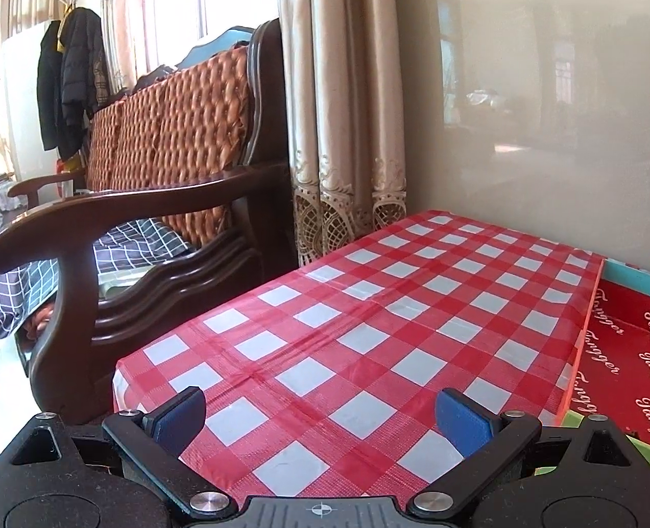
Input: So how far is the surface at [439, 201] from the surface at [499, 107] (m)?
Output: About 0.203 m
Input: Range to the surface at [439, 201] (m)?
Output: About 0.654 m
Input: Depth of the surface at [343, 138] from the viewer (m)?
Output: About 0.609 m
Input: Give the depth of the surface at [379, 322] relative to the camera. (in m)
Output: About 0.328 m
